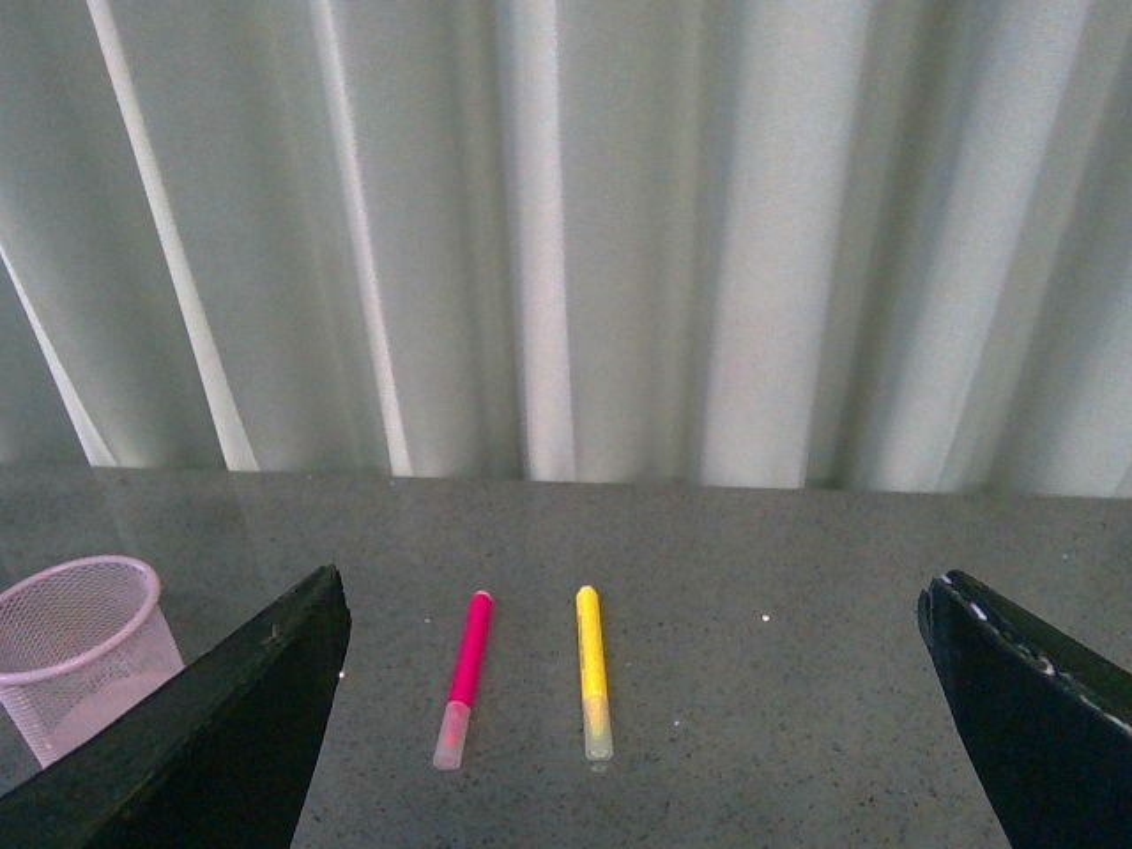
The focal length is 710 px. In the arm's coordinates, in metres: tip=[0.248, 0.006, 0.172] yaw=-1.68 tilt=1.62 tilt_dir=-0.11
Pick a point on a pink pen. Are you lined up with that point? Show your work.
Pink pen: pixel (462, 697)
Spot straight below the gripper: below the image
Error right in the image ~ -0.079 m
Error up in the image ~ 0.227 m
Image right, in the arm's axes = (cos(yaw), sin(yaw)) = (cos(-1.68), sin(-1.68)) = (-0.109, -0.994)
Image up, in the arm's axes = (-sin(yaw), cos(yaw)) = (0.994, -0.109)
Move = error right * image right + error up * image up = -0.079 * (-0.109, -0.994) + 0.227 * (0.994, -0.109) = (0.234, 0.054) m
New position = tip + move = (0.248, 0.006) + (0.234, 0.054) = (0.482, 0.060) m
Length of the move = sqrt(0.234**2 + 0.054**2) = 0.240 m
Lined up (within 0.02 m)? 0.240 >= 0.02, so no
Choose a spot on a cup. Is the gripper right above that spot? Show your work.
Cup: pixel (99, 600)
Spot straight below the gripper: below the image
Error right in the image ~ -0.281 m
Error up in the image ~ 0.231 m
Image right, in the arm's axes = (cos(yaw), sin(yaw)) = (cos(-1.68), sin(-1.68)) = (-0.109, -0.994)
Image up, in the arm's axes = (-sin(yaw), cos(yaw)) = (0.994, -0.109)
Move = error right * image right + error up * image up = -0.281 * (-0.109, -0.994) + 0.231 * (0.994, -0.109) = (0.260, 0.254) m
New position = tip + move = (0.248, 0.006) + (0.260, 0.254) = (0.508, 0.260) m
Length of the move = sqrt(0.260**2 + 0.254**2) = 0.363 m
Lined up (within 0.02 m)? 0.363 >= 0.02, so no
